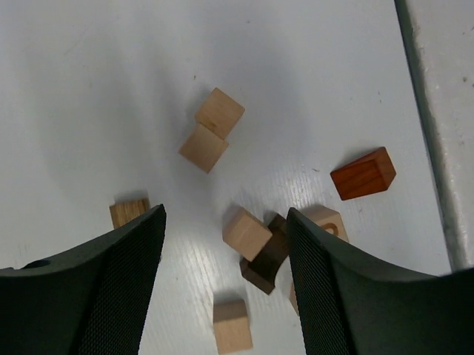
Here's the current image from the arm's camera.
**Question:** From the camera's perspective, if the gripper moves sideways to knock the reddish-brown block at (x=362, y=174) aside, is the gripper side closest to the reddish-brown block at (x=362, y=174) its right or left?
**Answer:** right

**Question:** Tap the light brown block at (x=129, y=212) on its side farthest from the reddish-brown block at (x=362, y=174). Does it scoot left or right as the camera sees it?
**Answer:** right

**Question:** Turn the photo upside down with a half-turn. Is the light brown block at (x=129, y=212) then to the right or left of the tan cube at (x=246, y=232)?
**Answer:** right

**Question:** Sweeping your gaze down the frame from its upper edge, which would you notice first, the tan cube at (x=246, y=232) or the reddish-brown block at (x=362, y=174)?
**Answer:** the reddish-brown block

